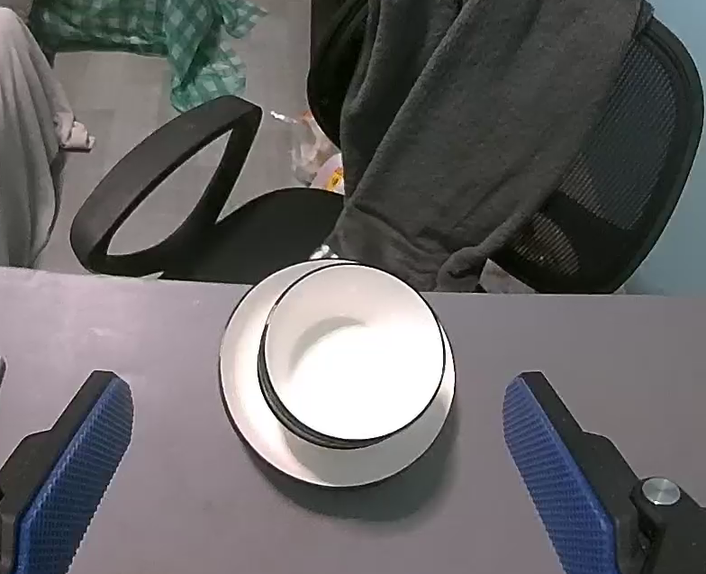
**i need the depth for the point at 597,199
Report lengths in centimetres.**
55.6cm

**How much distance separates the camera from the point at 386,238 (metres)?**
0.691m

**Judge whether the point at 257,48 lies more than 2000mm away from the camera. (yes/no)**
no

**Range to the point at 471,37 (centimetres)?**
50.3cm

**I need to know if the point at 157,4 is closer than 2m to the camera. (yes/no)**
yes

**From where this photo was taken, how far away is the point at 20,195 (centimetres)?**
101.1cm

